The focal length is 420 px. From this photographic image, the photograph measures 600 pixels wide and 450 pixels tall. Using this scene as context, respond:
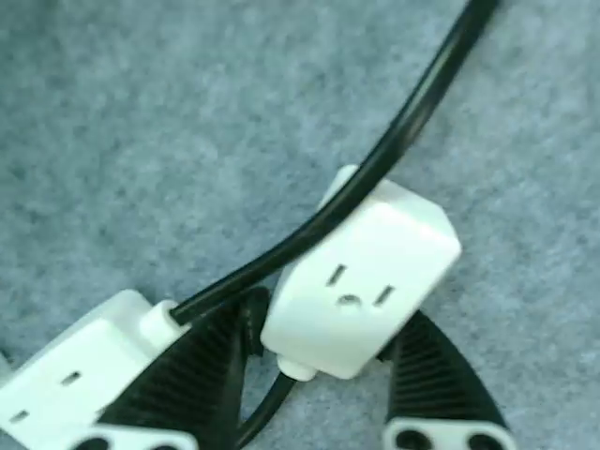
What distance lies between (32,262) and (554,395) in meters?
0.184

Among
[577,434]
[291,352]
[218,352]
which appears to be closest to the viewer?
[218,352]

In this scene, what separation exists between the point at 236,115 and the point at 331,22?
37mm

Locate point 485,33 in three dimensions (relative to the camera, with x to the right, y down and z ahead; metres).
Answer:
(0.047, -0.051, 0.113)

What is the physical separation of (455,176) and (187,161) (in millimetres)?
80

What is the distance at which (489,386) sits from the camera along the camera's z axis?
0.483 feet

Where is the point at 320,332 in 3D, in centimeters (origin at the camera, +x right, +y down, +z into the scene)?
(0.4, 3.0, 11.7)

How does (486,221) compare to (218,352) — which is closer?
(218,352)

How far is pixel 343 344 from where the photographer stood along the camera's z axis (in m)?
0.118

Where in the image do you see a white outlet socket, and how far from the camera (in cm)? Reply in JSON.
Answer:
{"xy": [361, 280], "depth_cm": 10.8}

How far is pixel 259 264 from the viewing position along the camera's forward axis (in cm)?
10.9

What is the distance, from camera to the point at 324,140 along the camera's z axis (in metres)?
0.124

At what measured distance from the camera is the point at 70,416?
0.116 meters

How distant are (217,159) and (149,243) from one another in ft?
0.120

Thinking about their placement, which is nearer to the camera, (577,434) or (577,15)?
(577,15)

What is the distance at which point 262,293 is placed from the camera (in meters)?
0.121

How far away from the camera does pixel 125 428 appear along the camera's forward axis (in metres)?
0.076

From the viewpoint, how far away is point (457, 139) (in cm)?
12.2
